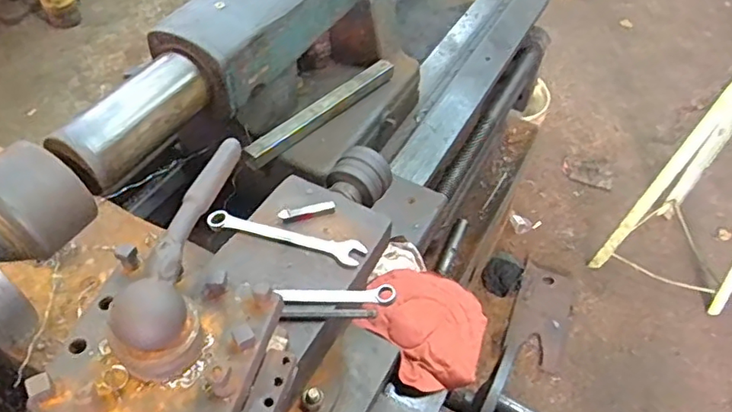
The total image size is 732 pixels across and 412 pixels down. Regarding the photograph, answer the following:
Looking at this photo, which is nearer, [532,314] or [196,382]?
[196,382]

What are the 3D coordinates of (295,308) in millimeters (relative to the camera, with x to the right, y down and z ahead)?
(-66, 97, 528)

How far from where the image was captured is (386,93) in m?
0.918

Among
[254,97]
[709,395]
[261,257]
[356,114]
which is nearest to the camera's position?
[261,257]

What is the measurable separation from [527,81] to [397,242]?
2.551 ft

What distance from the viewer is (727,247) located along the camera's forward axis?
190.6 centimetres

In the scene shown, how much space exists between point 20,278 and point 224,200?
0.268 meters

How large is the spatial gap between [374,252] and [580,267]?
56.75 inches

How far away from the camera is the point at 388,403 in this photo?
602mm

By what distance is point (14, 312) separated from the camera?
47.2 centimetres

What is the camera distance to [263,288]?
43.6 centimetres

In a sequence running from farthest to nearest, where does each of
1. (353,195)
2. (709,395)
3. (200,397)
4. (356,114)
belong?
(709,395), (356,114), (353,195), (200,397)

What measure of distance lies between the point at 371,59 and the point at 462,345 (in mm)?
500

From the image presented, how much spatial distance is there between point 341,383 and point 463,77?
2.360ft

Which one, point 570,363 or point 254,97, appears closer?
point 254,97

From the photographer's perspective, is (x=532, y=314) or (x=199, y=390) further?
(x=532, y=314)

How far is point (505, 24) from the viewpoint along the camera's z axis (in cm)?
118.9

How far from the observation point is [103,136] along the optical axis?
0.568 metres

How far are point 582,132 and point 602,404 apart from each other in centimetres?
111.8

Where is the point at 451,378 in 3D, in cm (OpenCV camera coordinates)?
(10.0, 20.2, 64.6)

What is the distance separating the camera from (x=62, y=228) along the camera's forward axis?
0.525 m

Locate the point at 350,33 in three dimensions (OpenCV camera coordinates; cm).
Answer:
(-2.5, -27.5, 92.3)

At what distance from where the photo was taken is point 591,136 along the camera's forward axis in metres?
2.240
